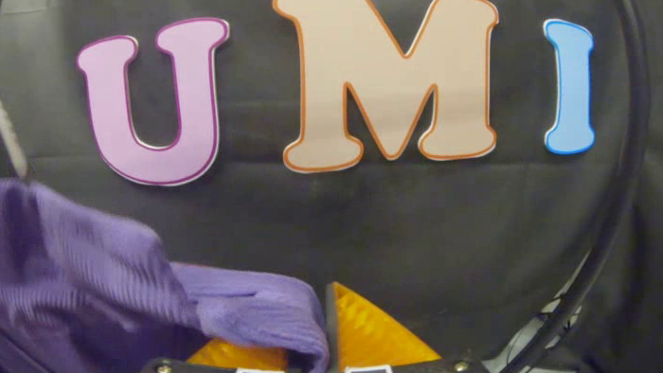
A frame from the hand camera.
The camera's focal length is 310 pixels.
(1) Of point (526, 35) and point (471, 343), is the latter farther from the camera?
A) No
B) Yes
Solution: B
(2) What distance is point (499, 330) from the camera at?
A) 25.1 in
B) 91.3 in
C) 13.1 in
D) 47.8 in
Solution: A
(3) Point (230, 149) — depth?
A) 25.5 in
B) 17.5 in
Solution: B
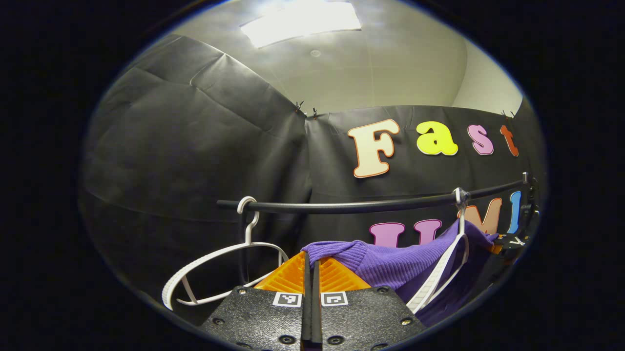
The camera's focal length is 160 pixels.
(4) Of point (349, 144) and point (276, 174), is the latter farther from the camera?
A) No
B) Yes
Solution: A
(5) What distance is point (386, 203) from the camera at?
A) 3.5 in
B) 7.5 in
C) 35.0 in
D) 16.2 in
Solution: B
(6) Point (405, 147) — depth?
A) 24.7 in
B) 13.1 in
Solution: A
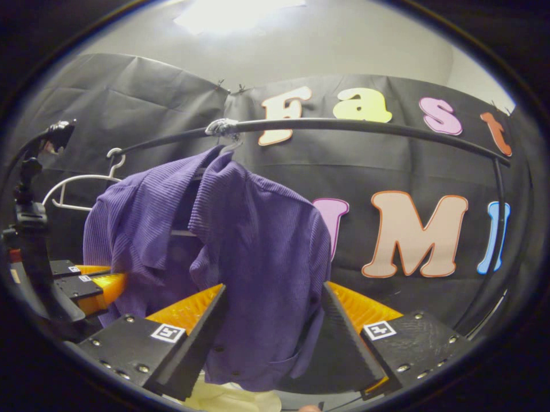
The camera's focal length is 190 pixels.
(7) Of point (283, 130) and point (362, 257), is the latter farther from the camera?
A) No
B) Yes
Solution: A
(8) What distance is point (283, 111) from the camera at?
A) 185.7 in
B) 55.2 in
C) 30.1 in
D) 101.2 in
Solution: C
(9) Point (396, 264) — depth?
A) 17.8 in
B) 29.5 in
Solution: A
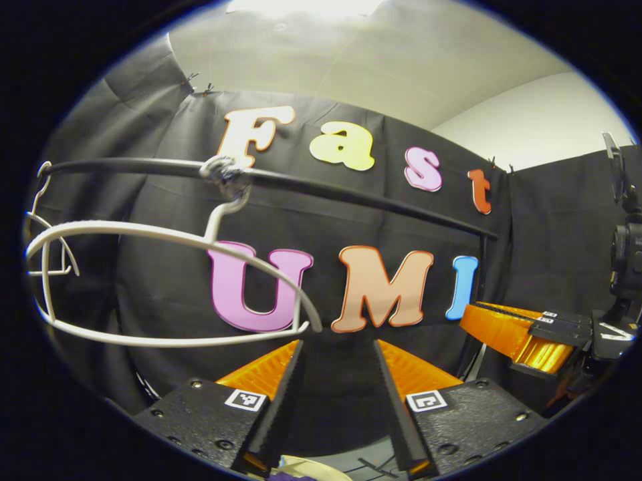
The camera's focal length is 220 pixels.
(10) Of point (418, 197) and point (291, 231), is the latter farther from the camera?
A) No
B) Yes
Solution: A
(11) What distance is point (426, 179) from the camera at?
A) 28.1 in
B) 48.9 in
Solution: A
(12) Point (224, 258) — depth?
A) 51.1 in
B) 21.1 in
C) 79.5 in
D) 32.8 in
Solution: B
